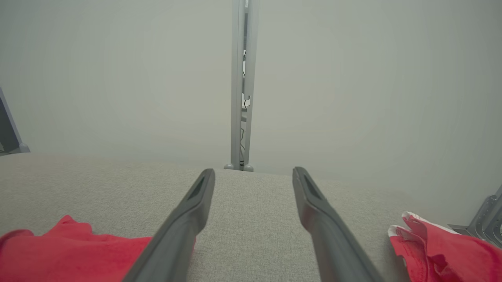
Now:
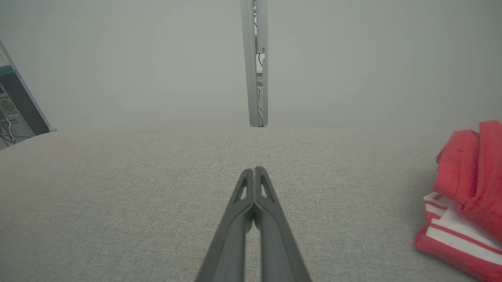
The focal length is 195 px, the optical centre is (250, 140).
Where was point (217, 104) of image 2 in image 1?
[200, 139]
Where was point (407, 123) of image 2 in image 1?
[377, 172]
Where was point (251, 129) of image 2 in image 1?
[230, 172]
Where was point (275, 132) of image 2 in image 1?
[252, 178]
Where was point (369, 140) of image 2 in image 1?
[338, 195]
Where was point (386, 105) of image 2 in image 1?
[359, 155]
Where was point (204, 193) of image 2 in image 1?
hidden
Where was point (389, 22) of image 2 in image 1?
[361, 84]
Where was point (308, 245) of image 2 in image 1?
out of view
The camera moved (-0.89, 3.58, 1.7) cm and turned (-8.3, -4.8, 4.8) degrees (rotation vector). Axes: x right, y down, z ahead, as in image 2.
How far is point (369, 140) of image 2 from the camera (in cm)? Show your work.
Same point in image 1: (338, 195)
Lens distortion: small
Corrected for the turn = (338, 195) rotated by (8.3, 4.8, -4.8) degrees = (359, 159)
Shift in y = 159 - 140 = 19 px
Pixels from centre = 159 - 140 = 19 px
Depth = (focal length * move down - pixels from centre * move ahead) / shift = (195 * 3.58 - 19 * 1.7) / 19 = (698.1 - 32.3) / 19 = 665.8 / 19 = 35.0 cm
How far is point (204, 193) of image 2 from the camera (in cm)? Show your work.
Same point in image 1: hidden, so can't triangulate
Depth by eye ≈ 24.6 cm
